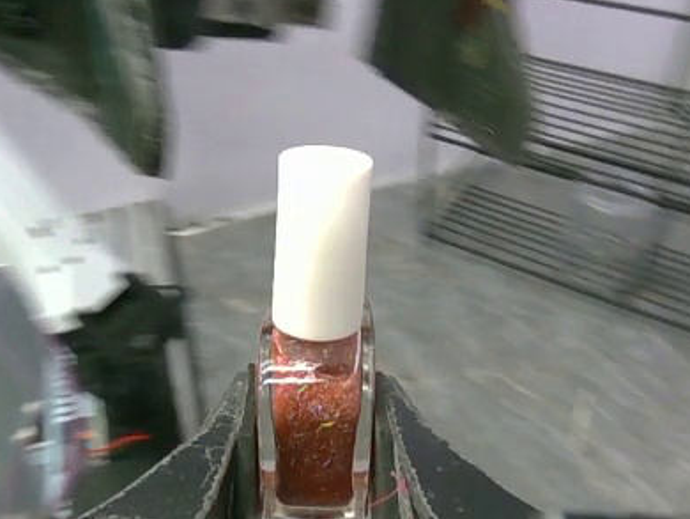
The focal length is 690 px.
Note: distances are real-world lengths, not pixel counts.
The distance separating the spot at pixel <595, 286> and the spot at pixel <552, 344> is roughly 0.087 m.
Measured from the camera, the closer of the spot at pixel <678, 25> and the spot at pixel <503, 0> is the spot at pixel <503, 0>.
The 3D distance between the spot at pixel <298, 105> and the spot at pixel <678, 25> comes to 0.508 m.
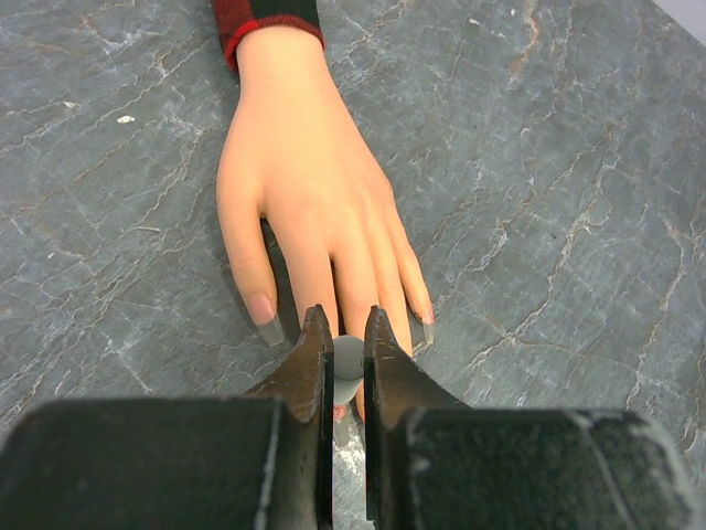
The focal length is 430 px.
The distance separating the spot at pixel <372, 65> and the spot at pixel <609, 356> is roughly 0.229 m.
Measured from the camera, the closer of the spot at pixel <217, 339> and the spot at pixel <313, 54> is the spot at pixel <217, 339>.
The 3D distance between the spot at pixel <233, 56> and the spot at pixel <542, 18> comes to 0.278 m.
